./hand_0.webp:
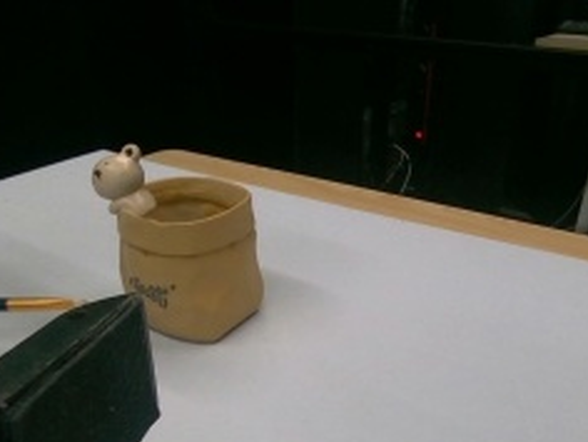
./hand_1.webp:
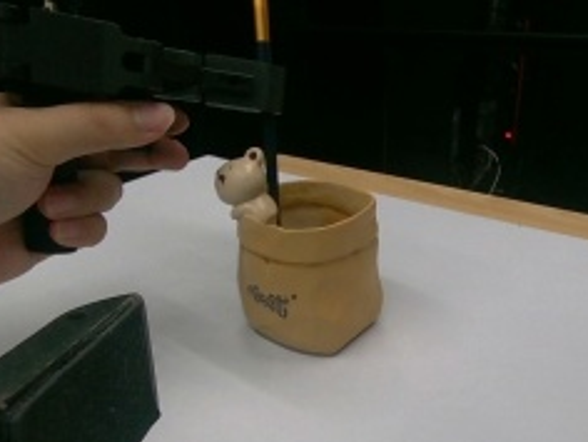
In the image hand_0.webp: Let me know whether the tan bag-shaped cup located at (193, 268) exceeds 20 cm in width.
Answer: Nope.
